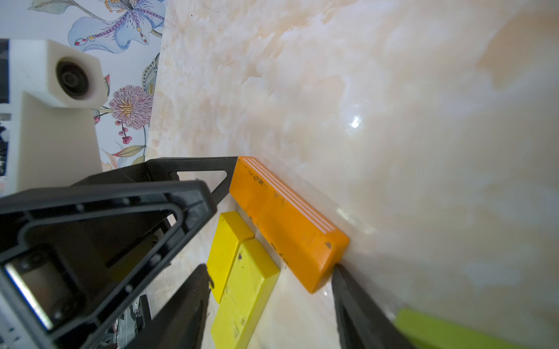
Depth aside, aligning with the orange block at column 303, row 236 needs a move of 1.3 cm right and 2.0 cm up.
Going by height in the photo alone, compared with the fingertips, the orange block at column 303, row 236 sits higher.
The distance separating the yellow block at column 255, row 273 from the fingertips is 2.9 cm.
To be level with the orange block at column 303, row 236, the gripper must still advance 0.7 cm.
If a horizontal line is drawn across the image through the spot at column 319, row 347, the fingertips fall above it.
